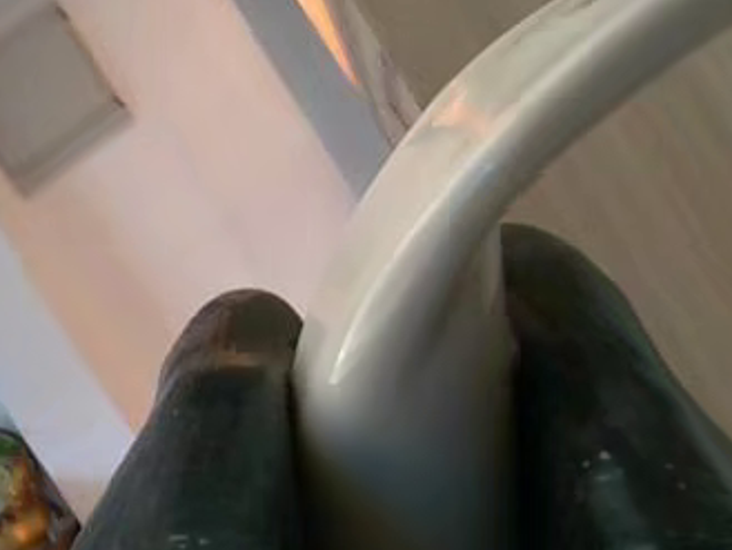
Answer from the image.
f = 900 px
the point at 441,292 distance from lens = 65 millimetres.
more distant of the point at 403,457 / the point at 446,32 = The point at 446,32.
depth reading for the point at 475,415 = 68 millimetres.
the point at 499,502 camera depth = 71 millimetres.
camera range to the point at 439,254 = 65 millimetres.
